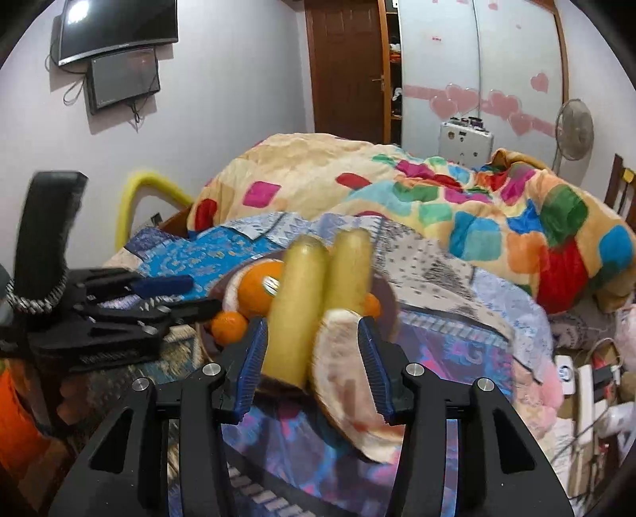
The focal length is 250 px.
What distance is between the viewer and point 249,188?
2.000ft

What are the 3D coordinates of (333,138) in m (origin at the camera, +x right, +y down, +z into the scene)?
(0.092, -0.507, 0.901)

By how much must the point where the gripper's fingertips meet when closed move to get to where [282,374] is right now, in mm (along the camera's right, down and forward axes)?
(-18, 31, 11)

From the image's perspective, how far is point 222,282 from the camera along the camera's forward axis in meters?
0.265

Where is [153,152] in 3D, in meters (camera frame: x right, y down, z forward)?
(-0.850, -0.600, 1.027)

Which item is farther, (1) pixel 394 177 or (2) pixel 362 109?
(2) pixel 362 109

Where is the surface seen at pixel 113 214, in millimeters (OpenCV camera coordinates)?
(-977, -242, 913)

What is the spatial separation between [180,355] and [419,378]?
0.219 m

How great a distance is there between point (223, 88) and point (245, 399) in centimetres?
185.2

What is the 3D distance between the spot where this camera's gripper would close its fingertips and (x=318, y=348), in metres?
0.019

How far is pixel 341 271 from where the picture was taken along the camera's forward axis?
183 mm

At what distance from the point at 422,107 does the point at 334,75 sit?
111.8 cm

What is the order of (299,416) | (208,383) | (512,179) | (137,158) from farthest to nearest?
(137,158) → (512,179) → (299,416) → (208,383)

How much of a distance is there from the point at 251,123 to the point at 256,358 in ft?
6.594

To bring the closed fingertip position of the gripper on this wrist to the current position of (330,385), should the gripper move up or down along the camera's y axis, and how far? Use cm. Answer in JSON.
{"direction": "down", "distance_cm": 3.7}

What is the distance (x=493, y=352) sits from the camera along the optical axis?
17.4cm

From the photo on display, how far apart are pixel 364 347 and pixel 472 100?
2.003 m

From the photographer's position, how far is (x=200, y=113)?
48.29 inches

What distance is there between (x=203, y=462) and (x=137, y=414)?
0.092 ft

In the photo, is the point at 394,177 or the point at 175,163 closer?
the point at 394,177

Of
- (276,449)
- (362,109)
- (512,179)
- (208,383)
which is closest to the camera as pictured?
(208,383)

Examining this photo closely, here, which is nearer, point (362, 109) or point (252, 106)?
point (252, 106)

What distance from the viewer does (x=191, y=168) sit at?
131.5 cm

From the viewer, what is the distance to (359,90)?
1.997 m

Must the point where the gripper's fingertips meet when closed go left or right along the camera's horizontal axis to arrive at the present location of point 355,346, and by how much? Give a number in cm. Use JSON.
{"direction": "right", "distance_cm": 2.7}

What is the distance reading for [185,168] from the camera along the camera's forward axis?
4.156 ft

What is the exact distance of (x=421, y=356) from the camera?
19.0 centimetres
